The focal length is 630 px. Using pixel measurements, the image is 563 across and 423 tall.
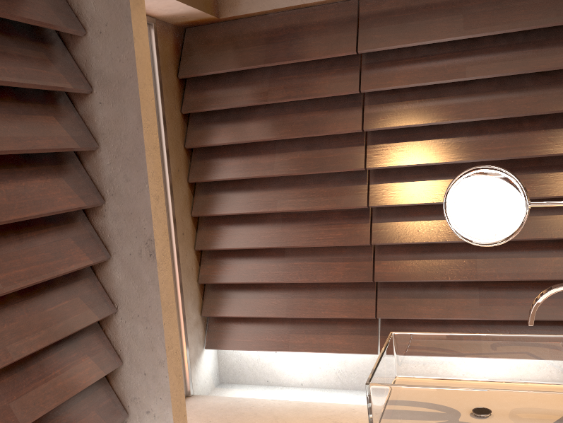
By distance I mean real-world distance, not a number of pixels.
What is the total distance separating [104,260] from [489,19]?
2032 millimetres

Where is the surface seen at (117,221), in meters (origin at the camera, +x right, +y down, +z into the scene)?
(-0.56, 0.03, 2.12)

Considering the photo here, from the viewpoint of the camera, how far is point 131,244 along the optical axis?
6.92ft

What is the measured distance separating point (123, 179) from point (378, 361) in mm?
1142

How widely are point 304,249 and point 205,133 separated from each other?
83 cm

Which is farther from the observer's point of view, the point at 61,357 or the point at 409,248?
the point at 409,248

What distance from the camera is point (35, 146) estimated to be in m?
1.80

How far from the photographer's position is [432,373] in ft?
4.95

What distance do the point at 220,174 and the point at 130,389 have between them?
1469mm

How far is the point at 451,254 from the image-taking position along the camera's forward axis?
311 cm

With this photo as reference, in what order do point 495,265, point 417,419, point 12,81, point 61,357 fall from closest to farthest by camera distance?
point 417,419 → point 12,81 → point 61,357 → point 495,265

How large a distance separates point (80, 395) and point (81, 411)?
5 centimetres

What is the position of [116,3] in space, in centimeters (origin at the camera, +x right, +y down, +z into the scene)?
(-54, -68, 202)

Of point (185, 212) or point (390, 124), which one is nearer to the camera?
point (390, 124)

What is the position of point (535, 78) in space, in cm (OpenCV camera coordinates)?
(116, -61, 293)

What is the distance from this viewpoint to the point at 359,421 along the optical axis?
2.91m

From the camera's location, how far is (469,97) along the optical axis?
3.00 metres

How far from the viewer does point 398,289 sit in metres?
3.22

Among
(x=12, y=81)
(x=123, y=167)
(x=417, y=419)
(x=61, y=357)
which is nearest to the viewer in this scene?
(x=417, y=419)

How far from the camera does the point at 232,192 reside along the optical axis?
3.42 meters

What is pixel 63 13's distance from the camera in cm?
200

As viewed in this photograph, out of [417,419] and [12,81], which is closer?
[417,419]

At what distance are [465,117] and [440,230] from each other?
0.55 m
